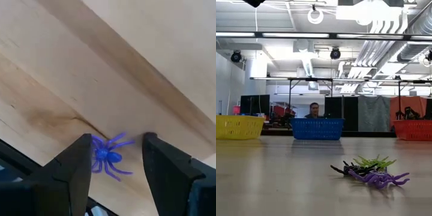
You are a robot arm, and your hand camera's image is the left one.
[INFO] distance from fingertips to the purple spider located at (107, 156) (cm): 1.3
